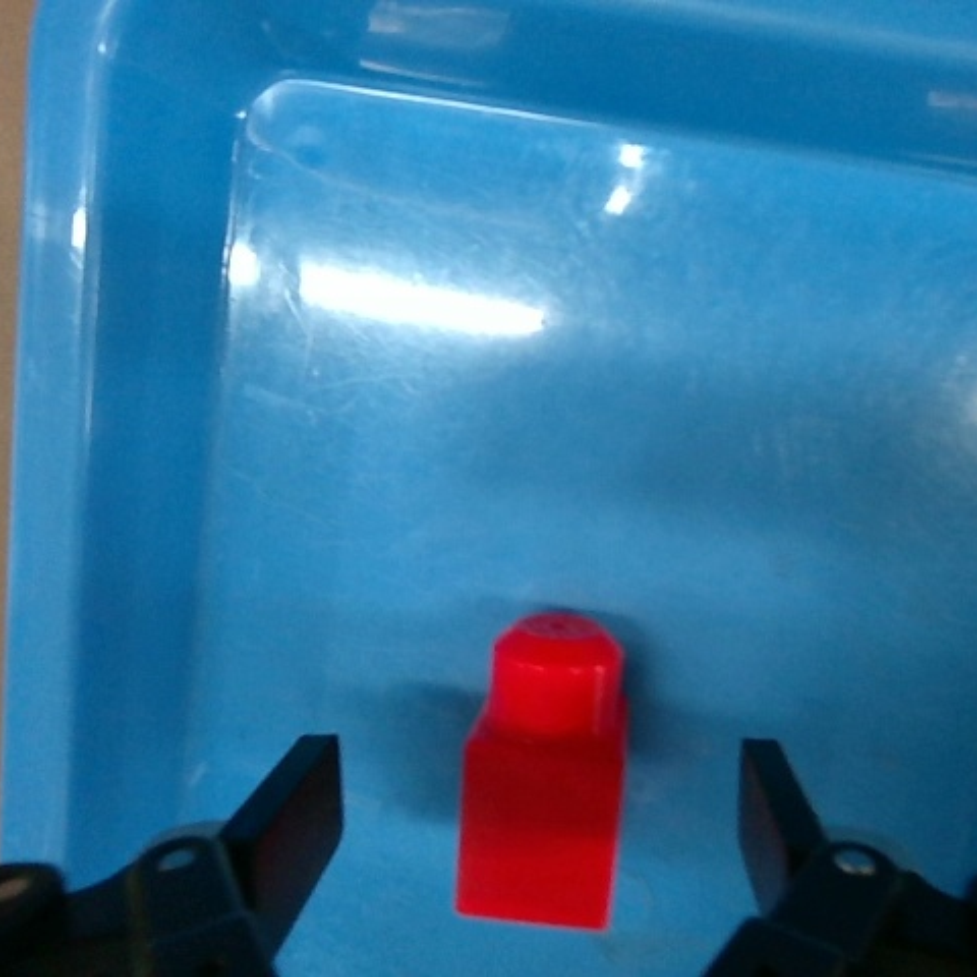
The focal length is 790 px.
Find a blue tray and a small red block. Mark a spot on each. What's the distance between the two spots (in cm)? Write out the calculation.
Blue tray: pixel (133, 408), depth ≈ 15.9 cm
Small red block: pixel (542, 796), depth ≈ 15.4 cm
Offset across the image ≈ 11.3 cm
Depth offset = 15.9 - 15.4 = 0.5 cm
Distance = √(offset across the image² + depth offset²) = √(11.3² + 0.5²) = 11.3 cm
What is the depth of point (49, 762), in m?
0.163
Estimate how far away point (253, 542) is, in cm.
17.9
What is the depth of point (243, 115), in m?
0.161
